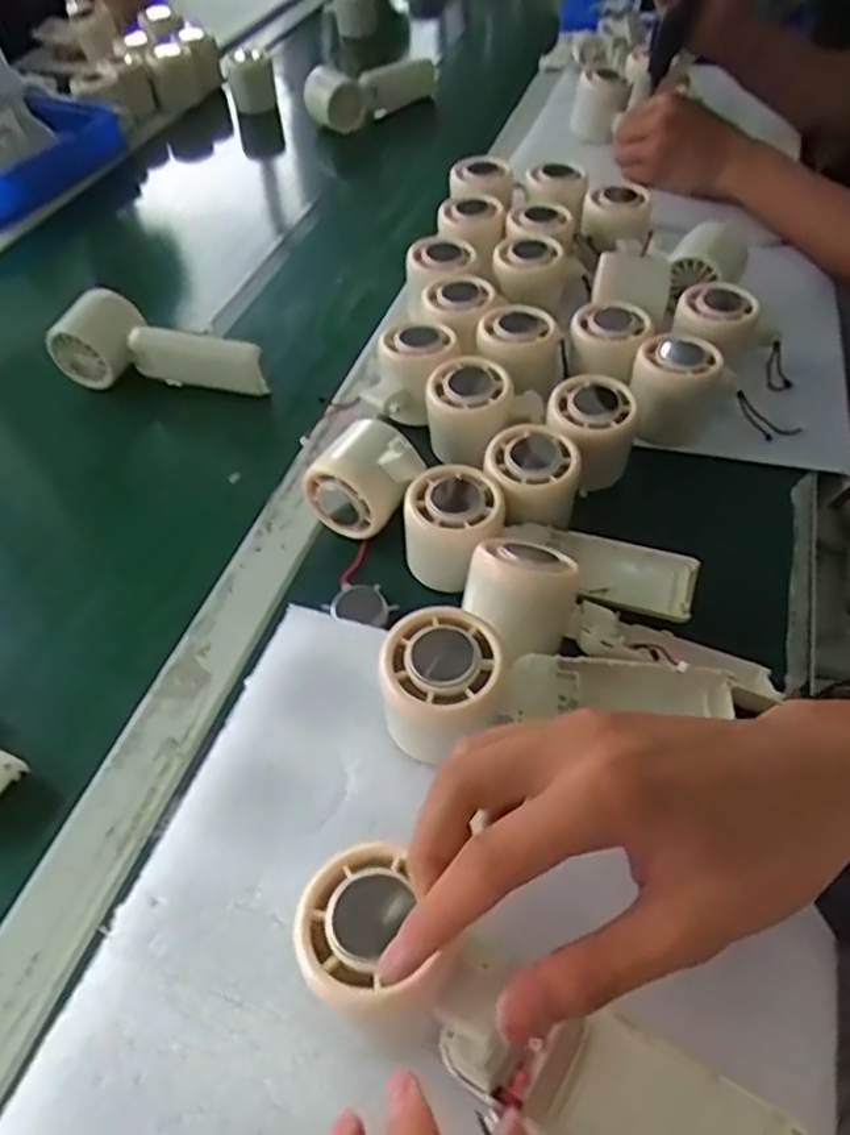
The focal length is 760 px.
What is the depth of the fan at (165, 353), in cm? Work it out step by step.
Endpoints: (45, 339), (259, 348)
Real span ≈ 16.4 cm
Span in the image = √((259 − 45)² + (348 − 339)²) = 214 px
Depth = focal length × real span / span in the image = 760 × 16.4 / 214 = 58.2 cm
